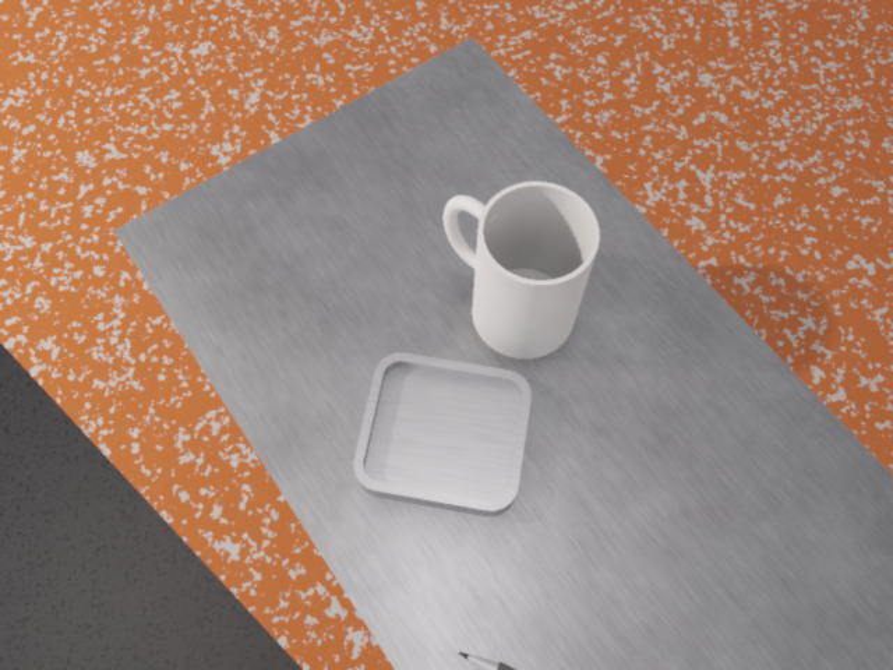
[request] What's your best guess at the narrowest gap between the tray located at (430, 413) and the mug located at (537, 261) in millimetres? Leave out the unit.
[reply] 18
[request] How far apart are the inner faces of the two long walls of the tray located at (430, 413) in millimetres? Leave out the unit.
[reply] 87
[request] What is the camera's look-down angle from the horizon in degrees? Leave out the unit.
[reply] 65
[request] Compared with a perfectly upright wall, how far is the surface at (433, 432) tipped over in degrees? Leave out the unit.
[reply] 90
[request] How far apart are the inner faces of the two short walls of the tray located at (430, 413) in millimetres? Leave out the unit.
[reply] 97
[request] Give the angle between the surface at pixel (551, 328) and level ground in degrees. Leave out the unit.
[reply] 90
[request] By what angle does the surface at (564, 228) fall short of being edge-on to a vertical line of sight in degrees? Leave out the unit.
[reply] 0
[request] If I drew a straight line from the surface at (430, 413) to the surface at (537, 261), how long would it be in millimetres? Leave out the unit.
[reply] 139
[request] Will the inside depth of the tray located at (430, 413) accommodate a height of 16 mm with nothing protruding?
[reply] no
